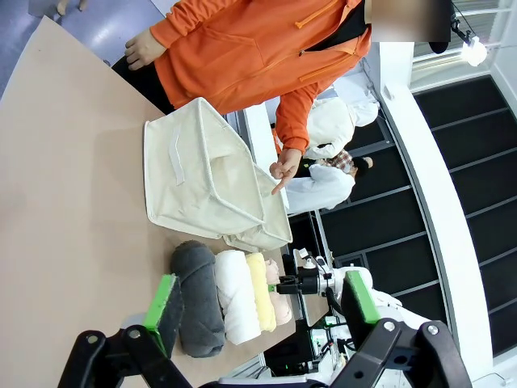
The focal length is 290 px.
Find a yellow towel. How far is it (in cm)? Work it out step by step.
Location: (262, 295)
Opposite edges: (254, 254), (270, 331)
Size in pixels = sqrt((270 - 254)^2 + (331 - 254)^2) = 79 px
True size ≈ 21.2 cm
Distance from the camera = focal length * true size / size in pixels = 290 * 21.2 / 79 = 77.8 cm
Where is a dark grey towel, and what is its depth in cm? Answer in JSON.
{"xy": [202, 329], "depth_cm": 44.8}
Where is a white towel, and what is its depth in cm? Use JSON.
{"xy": [236, 294], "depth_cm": 61.8}
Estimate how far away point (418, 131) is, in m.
4.05
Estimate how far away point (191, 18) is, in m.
0.55
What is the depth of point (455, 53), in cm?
356.1
